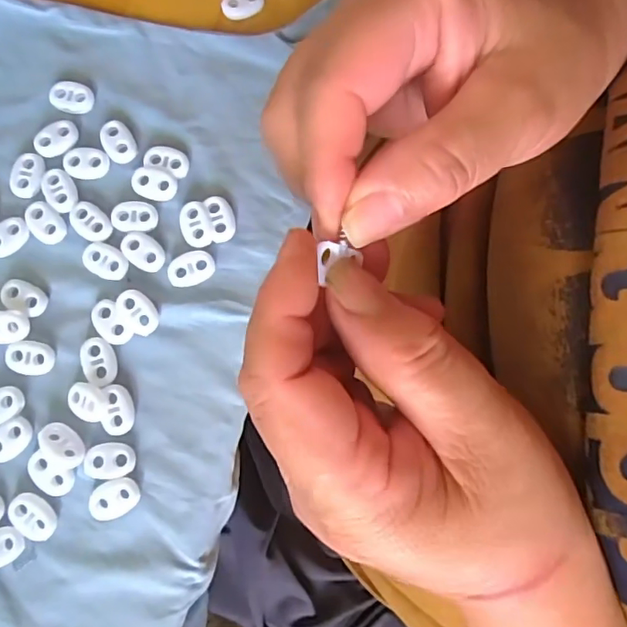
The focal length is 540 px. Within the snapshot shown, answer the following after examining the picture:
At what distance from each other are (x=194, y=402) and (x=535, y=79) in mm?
183

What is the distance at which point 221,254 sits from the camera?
254mm

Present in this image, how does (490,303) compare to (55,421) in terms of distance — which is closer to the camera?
(490,303)

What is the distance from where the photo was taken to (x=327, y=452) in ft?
0.415

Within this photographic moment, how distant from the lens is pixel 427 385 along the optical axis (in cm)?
13.8

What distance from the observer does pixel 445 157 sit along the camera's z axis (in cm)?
14.1

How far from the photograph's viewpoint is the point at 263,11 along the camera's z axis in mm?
270

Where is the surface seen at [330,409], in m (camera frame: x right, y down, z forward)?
(0.003, 0.022, 0.127)

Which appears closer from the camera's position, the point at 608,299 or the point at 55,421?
the point at 608,299

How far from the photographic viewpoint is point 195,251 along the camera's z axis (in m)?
0.250

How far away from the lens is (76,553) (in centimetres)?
23.4

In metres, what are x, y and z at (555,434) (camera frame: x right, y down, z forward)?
(0.079, 0.039, 0.192)

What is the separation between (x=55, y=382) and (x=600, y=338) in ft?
0.712

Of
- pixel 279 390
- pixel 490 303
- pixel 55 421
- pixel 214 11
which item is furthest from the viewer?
pixel 214 11

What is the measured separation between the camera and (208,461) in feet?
0.806

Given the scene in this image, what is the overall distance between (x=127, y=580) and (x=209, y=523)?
42 mm

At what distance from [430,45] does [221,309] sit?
14.7cm

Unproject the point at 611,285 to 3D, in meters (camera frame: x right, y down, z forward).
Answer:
(0.088, -0.009, 0.173)

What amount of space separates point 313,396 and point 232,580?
0.730 ft

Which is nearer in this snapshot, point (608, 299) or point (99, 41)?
point (608, 299)

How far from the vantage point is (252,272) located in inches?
10.05

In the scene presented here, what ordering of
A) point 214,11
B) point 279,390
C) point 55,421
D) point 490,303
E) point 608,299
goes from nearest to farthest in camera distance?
point 279,390, point 608,299, point 490,303, point 55,421, point 214,11

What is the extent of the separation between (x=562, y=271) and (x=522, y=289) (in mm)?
15
